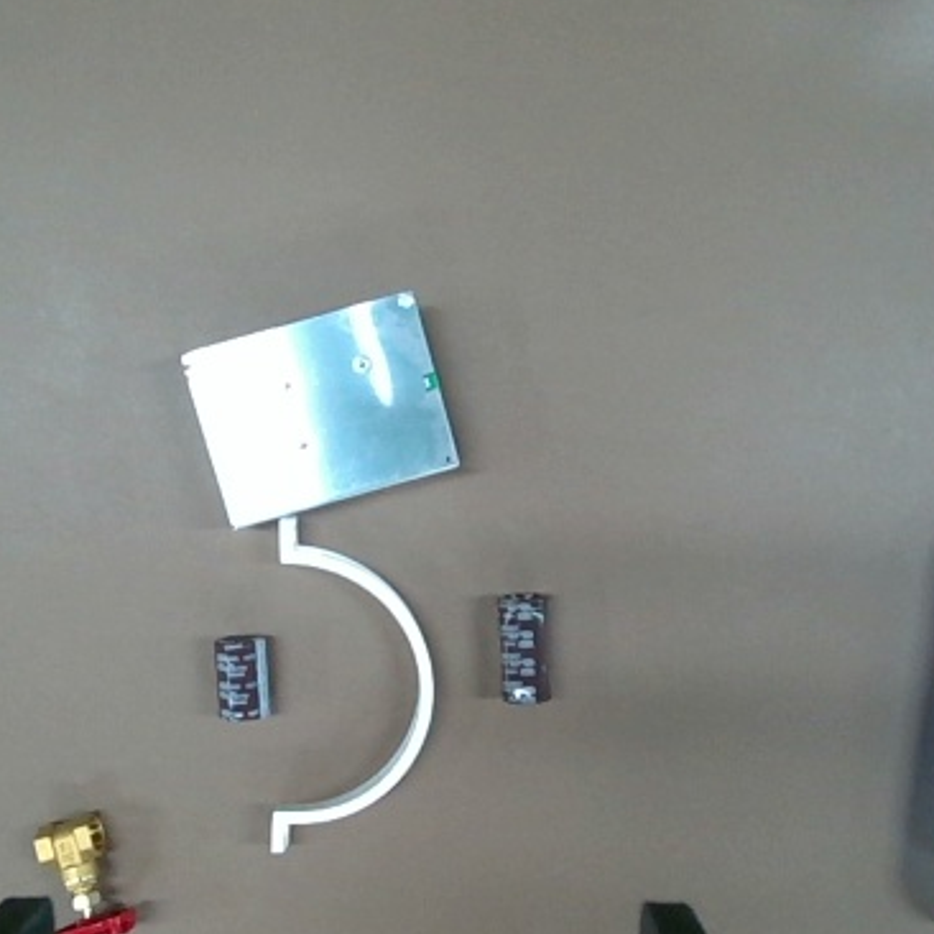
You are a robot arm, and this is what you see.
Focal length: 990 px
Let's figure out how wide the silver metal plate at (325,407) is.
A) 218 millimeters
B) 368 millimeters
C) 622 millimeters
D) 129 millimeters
D
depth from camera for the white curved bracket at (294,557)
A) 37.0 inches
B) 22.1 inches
B
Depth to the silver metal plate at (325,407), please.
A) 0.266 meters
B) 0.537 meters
B
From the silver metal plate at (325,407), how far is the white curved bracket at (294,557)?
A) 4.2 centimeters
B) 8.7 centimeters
B
